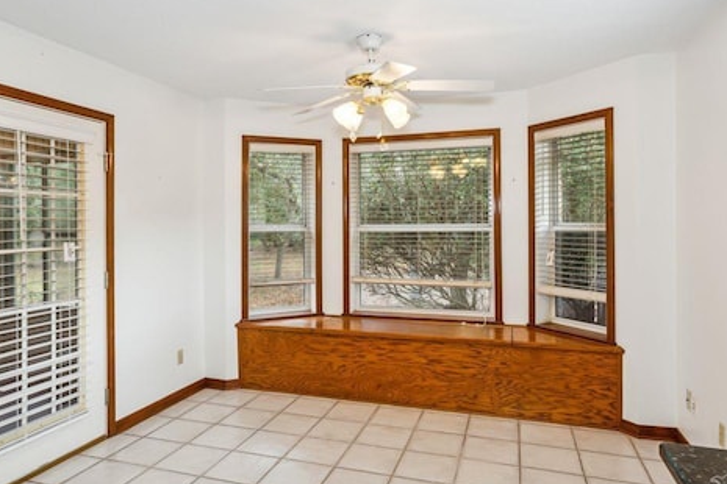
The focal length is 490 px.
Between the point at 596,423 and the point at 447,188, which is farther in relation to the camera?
the point at 447,188

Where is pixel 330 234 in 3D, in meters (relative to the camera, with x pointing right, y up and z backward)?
(-0.30, 0.07, -4.29)

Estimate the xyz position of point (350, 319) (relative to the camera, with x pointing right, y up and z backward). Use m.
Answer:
(-0.11, -0.65, -4.19)

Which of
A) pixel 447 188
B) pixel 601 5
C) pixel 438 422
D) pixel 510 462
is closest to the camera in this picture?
pixel 601 5

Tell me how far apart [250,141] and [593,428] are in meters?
3.27

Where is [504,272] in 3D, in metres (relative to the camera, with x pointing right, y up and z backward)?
(1.10, -0.24, -3.91)

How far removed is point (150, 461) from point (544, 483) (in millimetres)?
2188

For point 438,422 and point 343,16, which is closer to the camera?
point 343,16

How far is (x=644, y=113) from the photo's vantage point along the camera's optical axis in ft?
10.2

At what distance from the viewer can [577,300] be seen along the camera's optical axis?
3617mm

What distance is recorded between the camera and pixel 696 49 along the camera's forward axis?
2.72 meters

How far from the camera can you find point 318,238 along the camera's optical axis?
14.0 ft

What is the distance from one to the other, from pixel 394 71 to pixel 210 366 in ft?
9.70

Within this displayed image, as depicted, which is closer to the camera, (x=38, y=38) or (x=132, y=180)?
(x=38, y=38)

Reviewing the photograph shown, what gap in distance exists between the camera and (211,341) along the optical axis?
403 centimetres

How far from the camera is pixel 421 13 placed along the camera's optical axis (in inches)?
92.7

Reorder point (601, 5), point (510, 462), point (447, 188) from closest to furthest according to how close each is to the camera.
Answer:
point (601, 5)
point (510, 462)
point (447, 188)

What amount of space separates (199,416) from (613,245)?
121 inches

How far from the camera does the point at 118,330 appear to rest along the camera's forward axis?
10.5ft

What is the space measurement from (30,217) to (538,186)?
3362 mm

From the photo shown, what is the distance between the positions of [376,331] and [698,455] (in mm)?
2648

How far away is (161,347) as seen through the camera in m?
3.60

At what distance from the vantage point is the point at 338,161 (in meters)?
4.25
